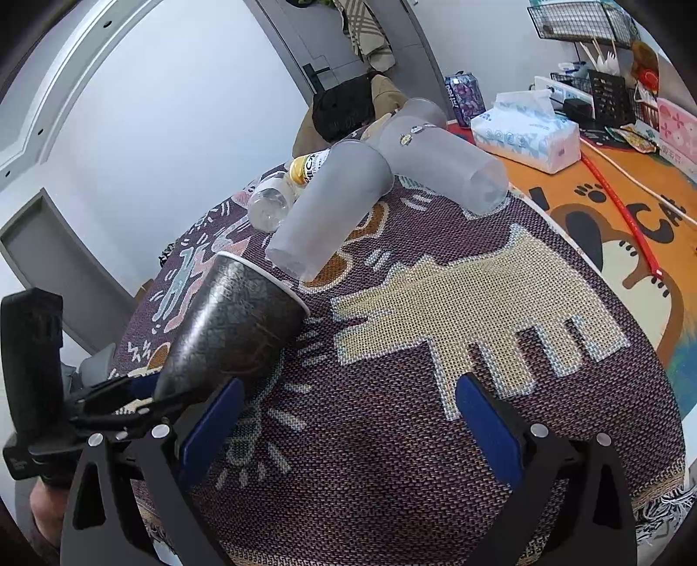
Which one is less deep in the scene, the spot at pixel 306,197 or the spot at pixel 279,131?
The spot at pixel 306,197.
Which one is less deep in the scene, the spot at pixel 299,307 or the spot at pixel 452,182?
The spot at pixel 299,307 is closer to the camera.
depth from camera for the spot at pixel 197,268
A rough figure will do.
45 cm, roughly.
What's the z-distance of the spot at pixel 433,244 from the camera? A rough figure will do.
Looks like 22 cm.
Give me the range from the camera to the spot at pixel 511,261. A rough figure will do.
Close to 17 cm.
